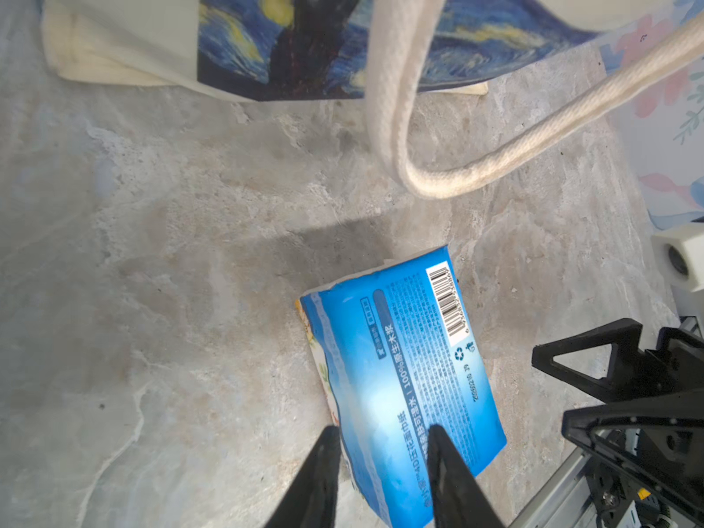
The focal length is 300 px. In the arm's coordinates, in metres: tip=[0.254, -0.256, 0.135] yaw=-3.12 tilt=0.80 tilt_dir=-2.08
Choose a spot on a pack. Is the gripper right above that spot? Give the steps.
Pack: pixel (402, 365)
Going straight down, the gripper lands at: (302, 380)
Offset right in the image: about 0.038 m
Offset up in the image: about 0.014 m
Image right, in the arm's axes = (cos(yaw), sin(yaw)) = (cos(-3.12), sin(-3.12)) = (-1.000, -0.022)
Image up, in the arm's axes = (-sin(yaw), cos(yaw)) = (0.022, -1.000)
Move = offset right * image right + offset up * image up = 0.038 * (-1.000, -0.022) + 0.014 * (0.022, -1.000) = (-0.038, -0.015) m
Goal = tip + move = (0.254, -0.256) + (-0.038, -0.015) = (0.216, -0.271) m
Distance to move = sqrt((-0.038)^2 + (-0.015)^2) = 0.041 m
Lined up (within 0.02 m)? 0.041 >= 0.02, so no
